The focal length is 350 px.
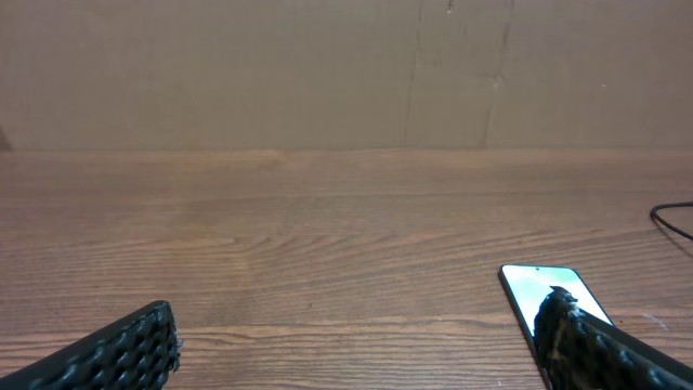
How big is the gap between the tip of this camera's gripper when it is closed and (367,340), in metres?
0.203

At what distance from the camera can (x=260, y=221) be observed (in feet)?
1.376

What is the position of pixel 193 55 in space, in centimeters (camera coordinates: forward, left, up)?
(53.5, 23.8, 21.5)

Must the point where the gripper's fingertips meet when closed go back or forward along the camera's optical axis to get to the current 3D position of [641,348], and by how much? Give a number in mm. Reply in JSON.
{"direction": "back", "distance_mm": 31}

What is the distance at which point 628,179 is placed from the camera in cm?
54.5

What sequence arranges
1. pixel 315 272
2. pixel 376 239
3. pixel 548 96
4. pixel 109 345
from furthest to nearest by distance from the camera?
pixel 548 96 → pixel 376 239 → pixel 315 272 → pixel 109 345

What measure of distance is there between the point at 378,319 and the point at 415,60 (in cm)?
42.6

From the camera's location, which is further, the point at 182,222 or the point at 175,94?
the point at 175,94

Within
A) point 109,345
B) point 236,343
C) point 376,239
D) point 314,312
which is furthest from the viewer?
point 376,239

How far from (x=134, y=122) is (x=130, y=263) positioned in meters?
0.323

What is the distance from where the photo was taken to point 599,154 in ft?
2.061

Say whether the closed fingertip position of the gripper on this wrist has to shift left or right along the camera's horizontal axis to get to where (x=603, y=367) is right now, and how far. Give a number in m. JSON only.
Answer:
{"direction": "right", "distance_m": 0.051}

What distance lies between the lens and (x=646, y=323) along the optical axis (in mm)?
303

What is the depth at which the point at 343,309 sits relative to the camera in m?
0.307

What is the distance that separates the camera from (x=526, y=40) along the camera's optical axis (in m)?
0.562

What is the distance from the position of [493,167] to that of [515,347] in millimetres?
348

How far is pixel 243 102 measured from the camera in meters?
0.574

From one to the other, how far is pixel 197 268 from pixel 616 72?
0.716 metres

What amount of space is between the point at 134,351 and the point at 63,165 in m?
0.608

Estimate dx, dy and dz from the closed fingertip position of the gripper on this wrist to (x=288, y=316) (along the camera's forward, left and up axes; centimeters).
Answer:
(20.3, 5.0, -6.9)

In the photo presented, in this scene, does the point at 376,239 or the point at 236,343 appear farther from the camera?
the point at 376,239

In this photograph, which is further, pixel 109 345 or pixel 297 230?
pixel 297 230

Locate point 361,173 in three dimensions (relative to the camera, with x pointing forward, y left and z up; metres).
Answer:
(0.536, -0.019, 0.034)

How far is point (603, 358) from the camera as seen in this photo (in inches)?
2.68

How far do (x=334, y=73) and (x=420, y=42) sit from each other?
14.4cm

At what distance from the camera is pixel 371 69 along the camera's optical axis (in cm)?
56.6

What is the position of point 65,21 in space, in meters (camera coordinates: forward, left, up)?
(0.500, 0.407, 0.252)
